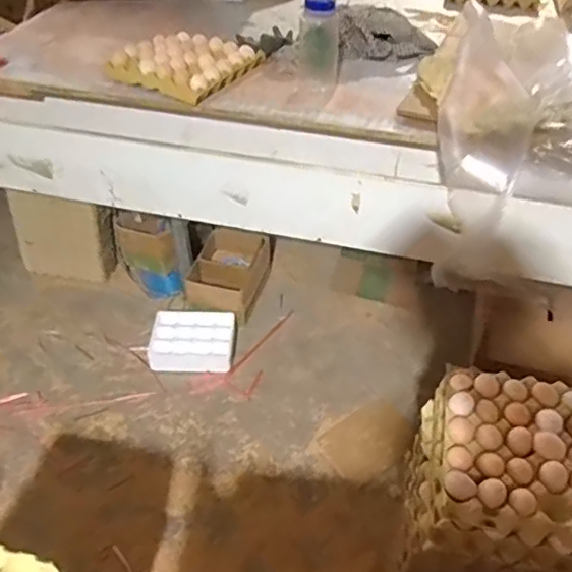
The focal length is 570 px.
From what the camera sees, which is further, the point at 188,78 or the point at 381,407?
the point at 381,407

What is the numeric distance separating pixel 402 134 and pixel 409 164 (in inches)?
5.03

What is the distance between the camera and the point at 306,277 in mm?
1992

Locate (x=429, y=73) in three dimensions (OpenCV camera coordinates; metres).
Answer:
(0.319, -0.472, 1.275)

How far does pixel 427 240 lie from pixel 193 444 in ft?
2.590

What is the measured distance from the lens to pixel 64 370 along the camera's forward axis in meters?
1.656

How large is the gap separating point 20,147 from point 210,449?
2.815 feet

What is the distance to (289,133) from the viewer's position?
133.8 cm

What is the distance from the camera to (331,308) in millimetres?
1815

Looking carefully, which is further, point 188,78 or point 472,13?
point 188,78

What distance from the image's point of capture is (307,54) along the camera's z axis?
1309mm

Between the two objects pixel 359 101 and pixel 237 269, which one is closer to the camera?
pixel 359 101

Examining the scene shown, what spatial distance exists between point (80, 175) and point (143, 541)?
850 millimetres

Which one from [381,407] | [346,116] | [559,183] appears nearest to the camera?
[559,183]

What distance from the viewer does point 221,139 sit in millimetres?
1397

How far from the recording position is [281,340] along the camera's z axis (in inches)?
70.07

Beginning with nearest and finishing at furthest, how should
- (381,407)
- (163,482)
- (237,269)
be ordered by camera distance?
(163,482)
(381,407)
(237,269)

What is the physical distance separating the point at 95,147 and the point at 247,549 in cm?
96.8

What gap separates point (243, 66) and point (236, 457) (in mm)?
967

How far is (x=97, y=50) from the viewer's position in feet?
5.050

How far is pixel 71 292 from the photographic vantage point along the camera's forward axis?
76.08 inches

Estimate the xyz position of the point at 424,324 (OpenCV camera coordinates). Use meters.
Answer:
(0.456, 0.125, 1.860)

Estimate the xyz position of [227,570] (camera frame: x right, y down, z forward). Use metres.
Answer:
(-0.131, 0.637, 1.265)
